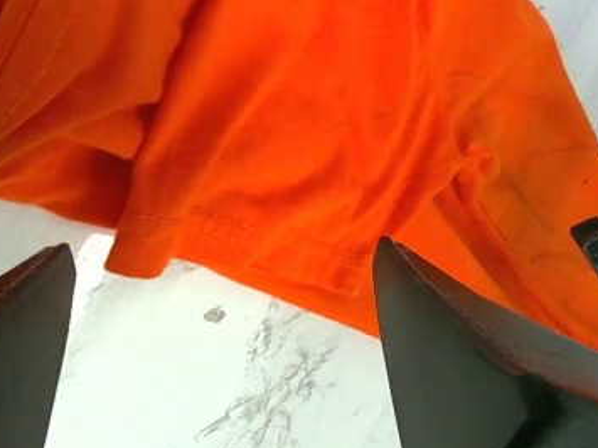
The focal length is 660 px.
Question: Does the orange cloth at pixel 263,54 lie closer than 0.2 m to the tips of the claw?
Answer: yes

